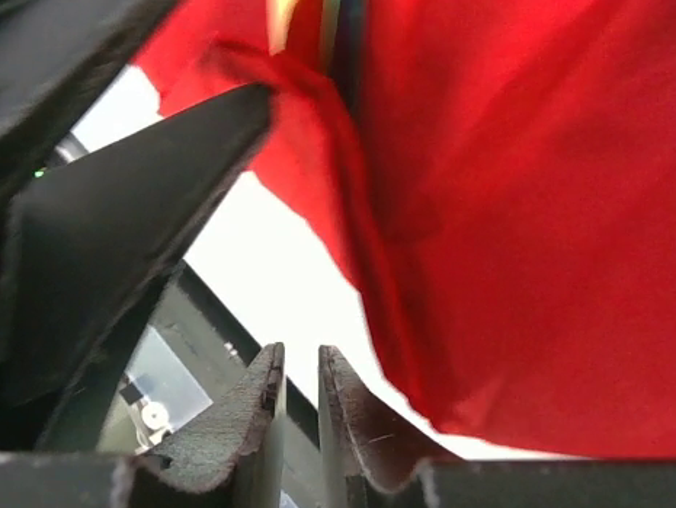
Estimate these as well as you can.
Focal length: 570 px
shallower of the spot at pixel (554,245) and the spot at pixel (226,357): the spot at pixel (554,245)
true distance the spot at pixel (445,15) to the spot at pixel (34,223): 9.9 cm
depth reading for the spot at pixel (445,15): 10.6 cm
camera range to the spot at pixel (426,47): 11.3 cm
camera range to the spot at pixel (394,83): 12.3 cm
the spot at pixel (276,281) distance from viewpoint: 23.1 cm
